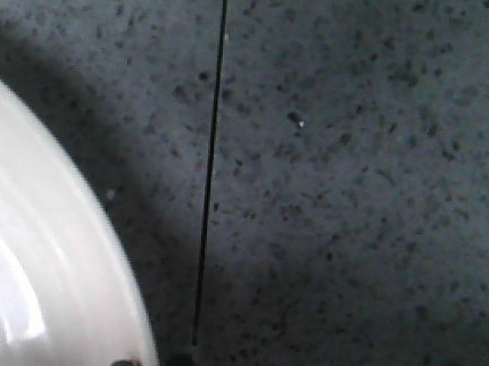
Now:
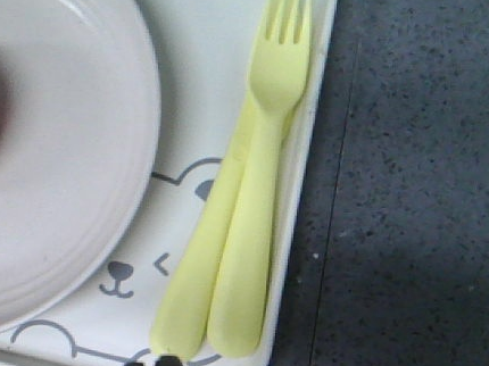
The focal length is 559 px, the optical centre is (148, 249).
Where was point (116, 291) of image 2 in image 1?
out of view
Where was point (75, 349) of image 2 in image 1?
out of view
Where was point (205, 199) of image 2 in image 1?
out of view
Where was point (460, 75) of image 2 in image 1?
out of view
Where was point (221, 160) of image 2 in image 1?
out of view
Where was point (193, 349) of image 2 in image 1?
out of view
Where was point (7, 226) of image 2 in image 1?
out of view
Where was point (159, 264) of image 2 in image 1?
out of view
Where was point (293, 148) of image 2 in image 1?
out of view
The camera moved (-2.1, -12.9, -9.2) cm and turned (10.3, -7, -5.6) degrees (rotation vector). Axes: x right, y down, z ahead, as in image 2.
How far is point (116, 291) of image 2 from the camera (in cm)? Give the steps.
Same point in image 1: out of view, so can't triangulate
Depth by eye ≈ 25.2 cm
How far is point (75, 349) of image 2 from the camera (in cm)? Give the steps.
Same point in image 1: out of view, so can't triangulate
Depth by eye ≈ 25.1 cm
